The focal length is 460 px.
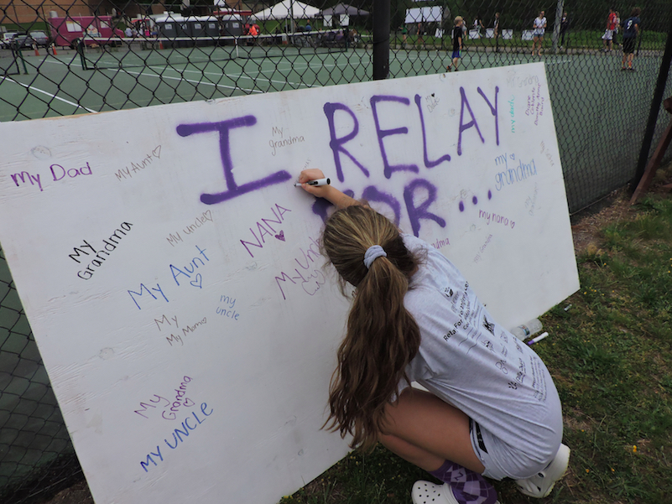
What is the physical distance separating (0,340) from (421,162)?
9.05ft

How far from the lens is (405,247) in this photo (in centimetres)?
155

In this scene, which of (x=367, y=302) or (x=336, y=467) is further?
(x=336, y=467)

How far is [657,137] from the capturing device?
6106mm

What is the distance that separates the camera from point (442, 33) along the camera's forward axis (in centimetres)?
394

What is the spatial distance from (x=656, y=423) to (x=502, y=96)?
6.03 feet

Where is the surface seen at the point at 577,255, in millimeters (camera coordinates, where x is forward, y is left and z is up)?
(3612, -1892, -26)

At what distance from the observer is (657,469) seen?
198 centimetres

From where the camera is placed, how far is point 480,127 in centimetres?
250

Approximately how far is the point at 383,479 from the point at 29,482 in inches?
58.6

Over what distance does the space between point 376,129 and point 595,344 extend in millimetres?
1784

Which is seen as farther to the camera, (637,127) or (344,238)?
(637,127)

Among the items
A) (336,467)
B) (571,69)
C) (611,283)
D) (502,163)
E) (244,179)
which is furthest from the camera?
(571,69)

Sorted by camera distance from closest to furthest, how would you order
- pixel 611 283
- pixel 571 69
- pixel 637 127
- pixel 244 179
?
1. pixel 244 179
2. pixel 611 283
3. pixel 637 127
4. pixel 571 69

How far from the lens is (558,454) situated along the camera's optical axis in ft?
5.89

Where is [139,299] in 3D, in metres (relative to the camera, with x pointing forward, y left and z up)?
(1.46, 0.62, -0.15)

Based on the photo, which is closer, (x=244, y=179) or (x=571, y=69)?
(x=244, y=179)

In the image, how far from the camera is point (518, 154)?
2.70 metres

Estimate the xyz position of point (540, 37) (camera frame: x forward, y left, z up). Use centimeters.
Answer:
(529, -235, 246)

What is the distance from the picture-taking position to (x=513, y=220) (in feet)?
8.78

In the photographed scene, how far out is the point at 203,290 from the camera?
158cm

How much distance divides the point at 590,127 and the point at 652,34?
1794 mm

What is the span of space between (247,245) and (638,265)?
3.13 m
